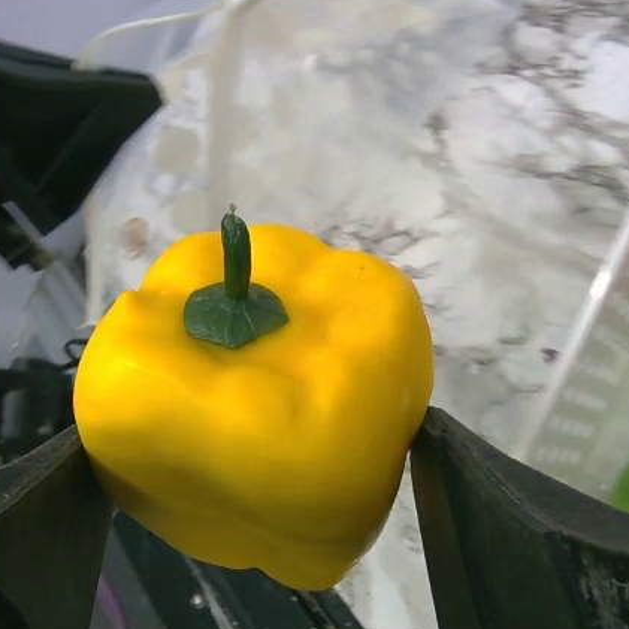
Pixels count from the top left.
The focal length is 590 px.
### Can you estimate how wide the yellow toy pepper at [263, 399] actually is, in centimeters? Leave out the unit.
6.4

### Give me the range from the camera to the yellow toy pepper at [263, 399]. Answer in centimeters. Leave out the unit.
10.0

